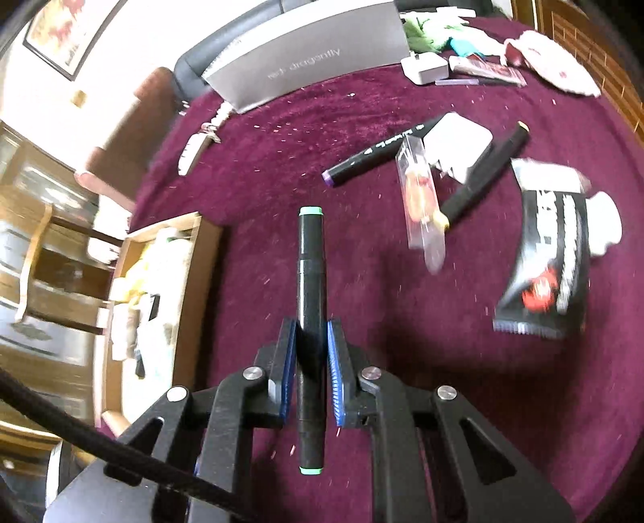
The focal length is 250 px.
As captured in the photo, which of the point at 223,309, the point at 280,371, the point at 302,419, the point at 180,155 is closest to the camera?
the point at 280,371

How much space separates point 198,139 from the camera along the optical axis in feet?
1.148

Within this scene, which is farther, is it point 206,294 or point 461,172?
point 206,294

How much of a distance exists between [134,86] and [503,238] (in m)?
1.839

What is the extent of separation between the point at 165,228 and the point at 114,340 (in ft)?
0.596

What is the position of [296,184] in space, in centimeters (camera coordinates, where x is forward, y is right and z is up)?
(23.7, -1.3, 7.9)

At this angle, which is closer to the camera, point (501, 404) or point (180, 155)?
point (501, 404)

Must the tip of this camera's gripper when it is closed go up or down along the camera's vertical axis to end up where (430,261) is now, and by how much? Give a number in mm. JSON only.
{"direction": "up", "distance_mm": 38}

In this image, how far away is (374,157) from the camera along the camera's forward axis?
0.198 meters

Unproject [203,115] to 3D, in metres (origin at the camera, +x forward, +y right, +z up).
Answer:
(0.435, -0.232, 0.324)

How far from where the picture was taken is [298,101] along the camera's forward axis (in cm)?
28.8

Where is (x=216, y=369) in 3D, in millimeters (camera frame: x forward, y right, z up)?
(211, -89, -101)

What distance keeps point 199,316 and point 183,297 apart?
1.23 inches

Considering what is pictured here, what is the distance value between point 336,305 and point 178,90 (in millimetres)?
1717

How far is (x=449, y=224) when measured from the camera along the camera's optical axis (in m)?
0.157

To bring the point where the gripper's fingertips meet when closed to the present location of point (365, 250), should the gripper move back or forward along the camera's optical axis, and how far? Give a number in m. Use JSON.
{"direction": "forward", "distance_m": 0.055}

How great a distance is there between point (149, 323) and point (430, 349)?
0.270m

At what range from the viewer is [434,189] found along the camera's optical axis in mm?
156

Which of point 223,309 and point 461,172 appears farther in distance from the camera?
point 223,309

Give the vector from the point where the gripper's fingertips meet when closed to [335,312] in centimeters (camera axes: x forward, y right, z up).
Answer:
(5.0, 1.8, 0.1)

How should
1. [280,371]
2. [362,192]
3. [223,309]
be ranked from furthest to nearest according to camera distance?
[223,309]
[362,192]
[280,371]

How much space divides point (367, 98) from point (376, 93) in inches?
0.54

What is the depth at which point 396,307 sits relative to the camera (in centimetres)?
16.0

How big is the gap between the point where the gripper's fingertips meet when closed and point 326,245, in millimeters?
89

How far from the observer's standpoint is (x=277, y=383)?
0.074m

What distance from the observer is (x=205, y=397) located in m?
0.067

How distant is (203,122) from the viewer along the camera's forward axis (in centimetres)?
41.7
